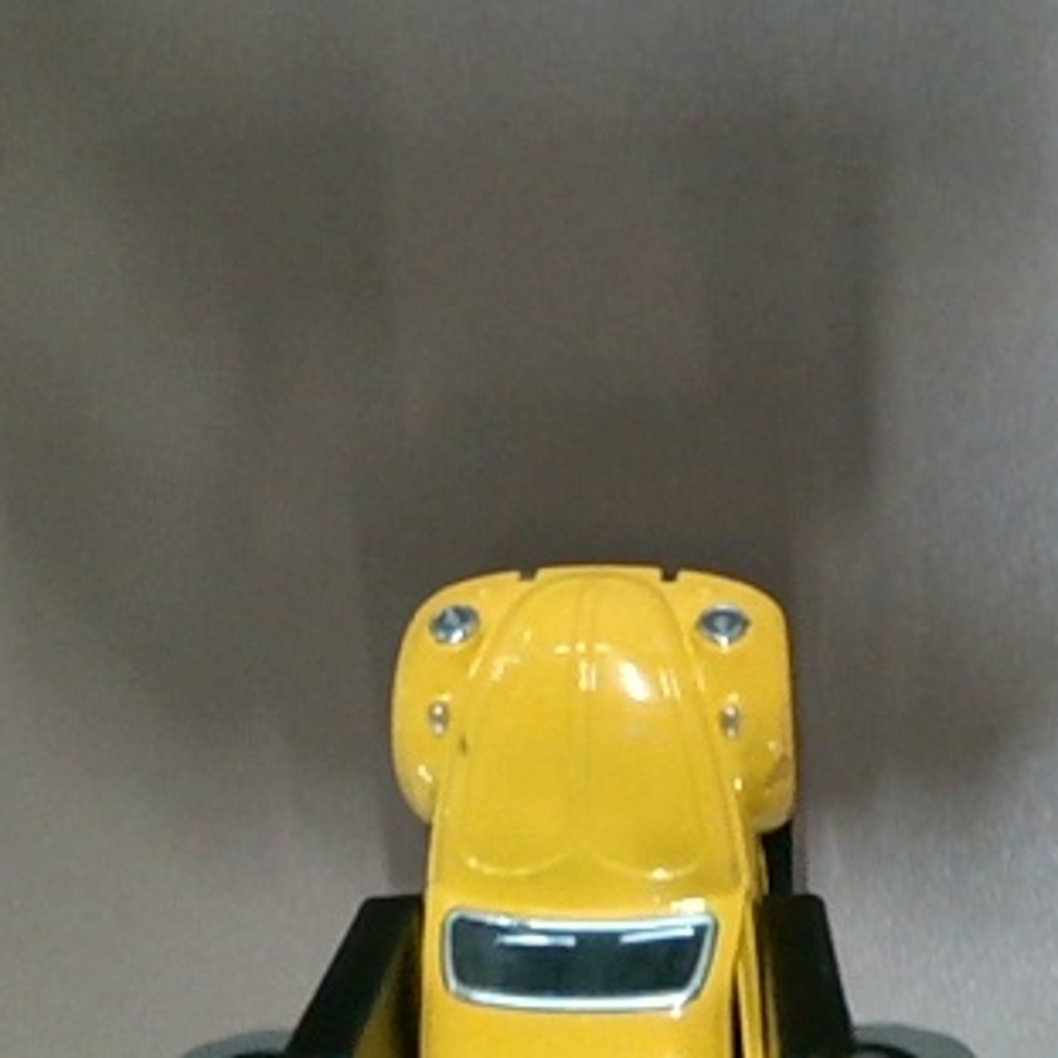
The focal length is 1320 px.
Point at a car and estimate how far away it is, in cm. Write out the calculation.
Position in the image: (583, 950)
Opposite edges: (426, 927), (753, 927)
Size in the image = 753 - 426 = 327 px
True size: about 3.2 cm
Depth = focal length * true size / size in the image = 1320 * 3.2 / 327 = 12.9 cm
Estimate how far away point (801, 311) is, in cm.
15.7
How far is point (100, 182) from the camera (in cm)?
16.3
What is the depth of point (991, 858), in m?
0.163
